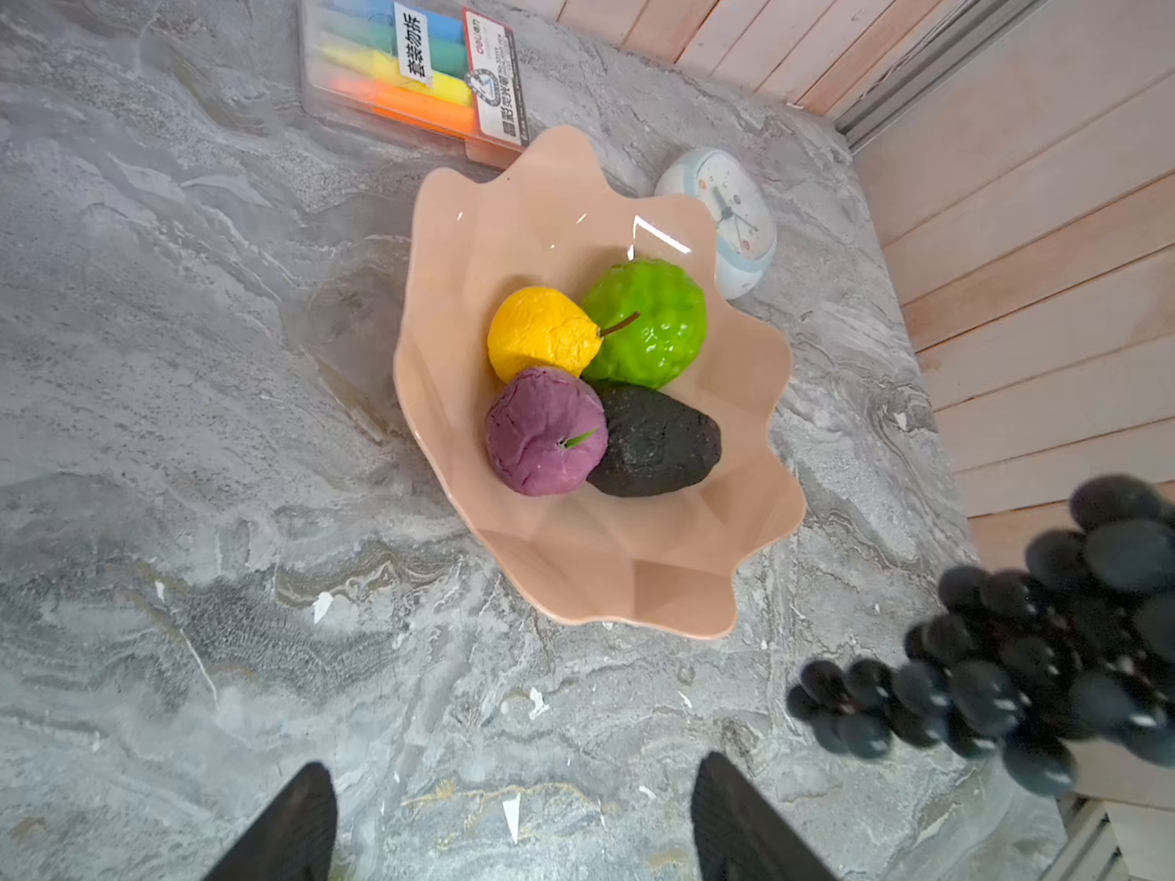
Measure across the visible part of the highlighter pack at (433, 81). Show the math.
True span ≈ 13.3 cm
Edge pixels: (304, 67), (521, 92)
Apparent span = √((521 − 304)² + (92 − 67)²) = 218 px
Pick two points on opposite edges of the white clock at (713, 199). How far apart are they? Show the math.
True span ≈ 10.1 cm
Edge pixels: (684, 154), (762, 275)
Apparent span = √((762 − 684)² + (275 − 154)²) = 144 px
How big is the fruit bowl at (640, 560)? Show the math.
True span ≈ 23.9 cm
Edge pixels: (471, 181), (735, 611)
Apparent span = √((735 − 471)² + (611 − 181)²) = 505 px
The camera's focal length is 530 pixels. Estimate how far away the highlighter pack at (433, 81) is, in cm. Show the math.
Depth = focal length × true span / apparent span = 530 × 13.3 / 218 = 32.3 cm
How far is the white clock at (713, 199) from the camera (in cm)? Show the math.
Depth = focal length × true span / apparent span = 530 × 10.1 / 144 = 37.2 cm
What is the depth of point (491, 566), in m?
0.280
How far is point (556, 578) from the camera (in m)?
0.236
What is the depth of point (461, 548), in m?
0.273
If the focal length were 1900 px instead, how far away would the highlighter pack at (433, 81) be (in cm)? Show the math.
Depth = focal length × true span / apparent span = 1900 × 13.3 / 218 = 115.9 cm
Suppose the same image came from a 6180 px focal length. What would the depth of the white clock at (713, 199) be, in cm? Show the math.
Depth = focal length × true span / apparent span = 6180 × 10.1 / 144 = 433.5 cm
